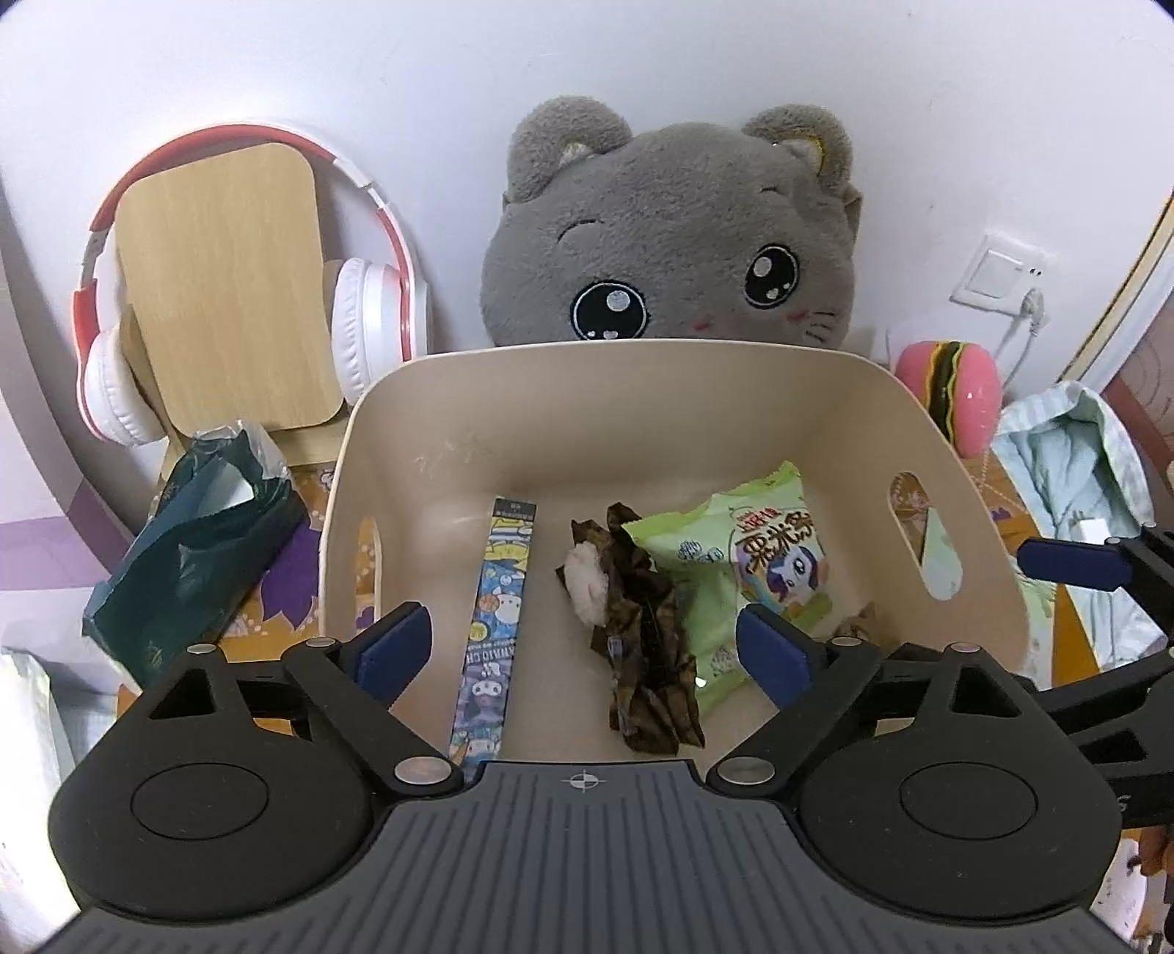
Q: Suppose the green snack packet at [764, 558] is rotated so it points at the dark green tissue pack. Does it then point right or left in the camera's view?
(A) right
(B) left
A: (B)
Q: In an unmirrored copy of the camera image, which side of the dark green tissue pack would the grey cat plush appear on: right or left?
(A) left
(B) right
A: (B)
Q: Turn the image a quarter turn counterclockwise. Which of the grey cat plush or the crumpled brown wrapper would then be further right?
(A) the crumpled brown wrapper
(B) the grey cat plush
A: (A)
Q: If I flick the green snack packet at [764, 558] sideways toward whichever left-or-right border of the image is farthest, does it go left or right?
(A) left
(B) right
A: (A)
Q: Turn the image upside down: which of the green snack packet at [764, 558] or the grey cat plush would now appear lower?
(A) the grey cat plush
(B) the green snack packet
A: (A)
